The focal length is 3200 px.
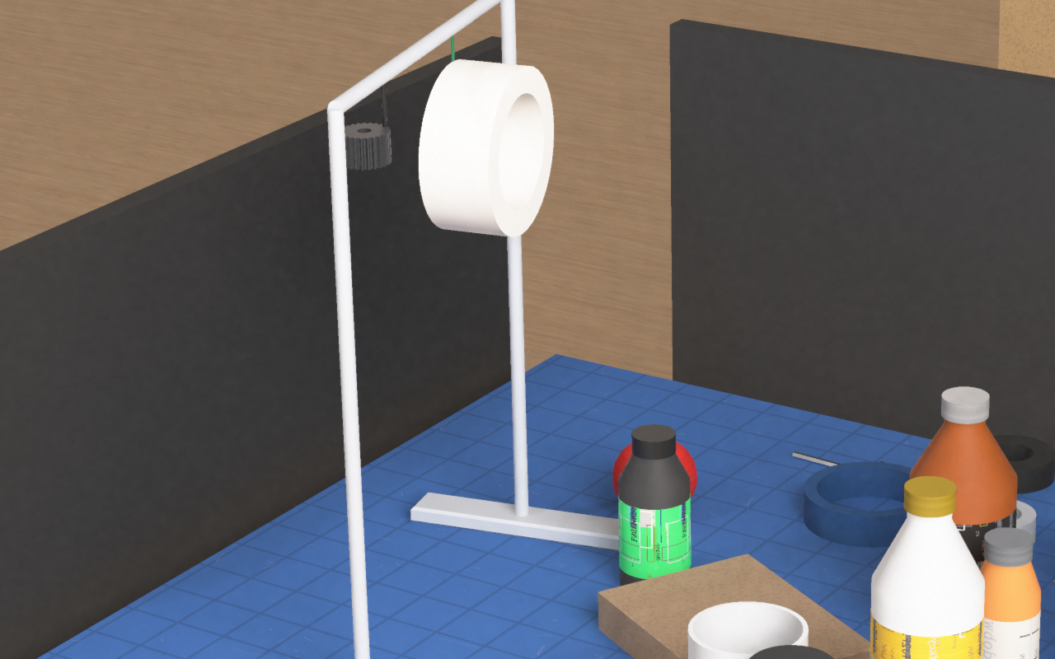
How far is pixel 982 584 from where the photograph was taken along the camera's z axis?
1.87 m

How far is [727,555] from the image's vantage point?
7.341 feet

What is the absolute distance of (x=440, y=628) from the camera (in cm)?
214.5

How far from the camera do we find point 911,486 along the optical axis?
185.8 cm

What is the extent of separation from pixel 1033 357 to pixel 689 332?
326 millimetres

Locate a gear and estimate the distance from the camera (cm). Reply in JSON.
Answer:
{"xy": [368, 146], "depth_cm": 195.5}

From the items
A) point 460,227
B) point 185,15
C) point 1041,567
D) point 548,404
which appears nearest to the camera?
point 460,227

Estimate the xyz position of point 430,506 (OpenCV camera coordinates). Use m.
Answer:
(-0.069, 0.127, 2.298)

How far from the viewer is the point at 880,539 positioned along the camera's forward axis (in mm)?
2241

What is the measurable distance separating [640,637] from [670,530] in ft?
0.34

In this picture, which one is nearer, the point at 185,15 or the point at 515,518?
the point at 515,518

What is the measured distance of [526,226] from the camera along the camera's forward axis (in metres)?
2.09

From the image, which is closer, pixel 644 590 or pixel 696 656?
pixel 696 656

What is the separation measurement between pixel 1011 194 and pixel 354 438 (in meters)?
0.77

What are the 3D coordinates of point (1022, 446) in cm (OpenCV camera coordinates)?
(36.4, 8.6, 235.5)

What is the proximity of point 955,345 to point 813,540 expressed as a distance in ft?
1.34

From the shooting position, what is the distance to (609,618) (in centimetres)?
211.7

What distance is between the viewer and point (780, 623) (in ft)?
6.34
